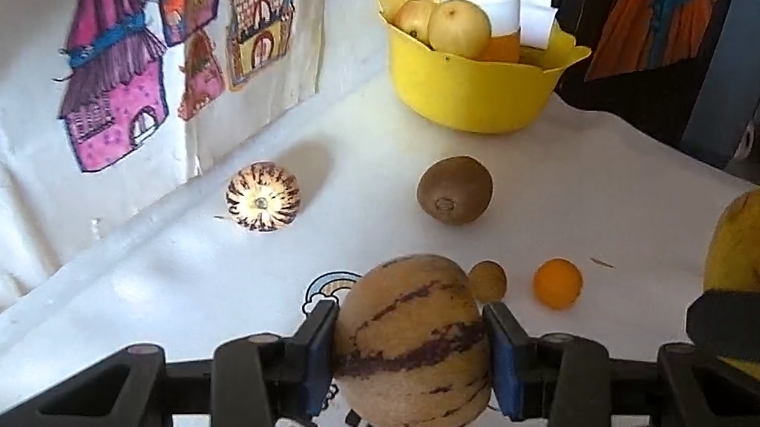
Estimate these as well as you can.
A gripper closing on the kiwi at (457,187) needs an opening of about six centimetres.
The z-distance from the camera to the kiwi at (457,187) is forty-one centimetres.
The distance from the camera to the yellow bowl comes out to fifty-one centimetres.
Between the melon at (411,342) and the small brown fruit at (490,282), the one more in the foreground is the melon.
